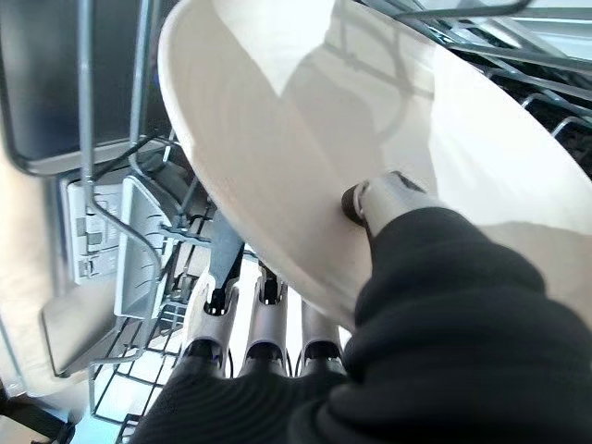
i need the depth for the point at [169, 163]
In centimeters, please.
22.0 cm or so.
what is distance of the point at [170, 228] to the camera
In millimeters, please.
200 mm.
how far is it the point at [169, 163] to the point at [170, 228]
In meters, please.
Looks like 0.055 m.
